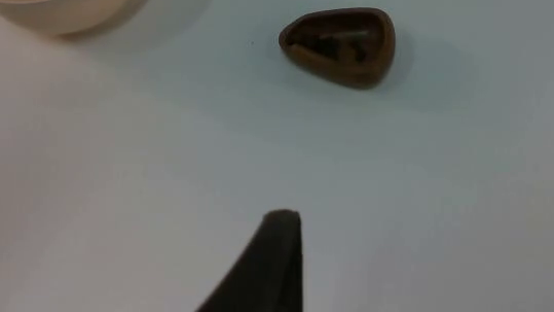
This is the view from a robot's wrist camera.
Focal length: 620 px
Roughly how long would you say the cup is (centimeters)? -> 9.1 centimetres
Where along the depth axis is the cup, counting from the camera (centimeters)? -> 51.0 centimetres
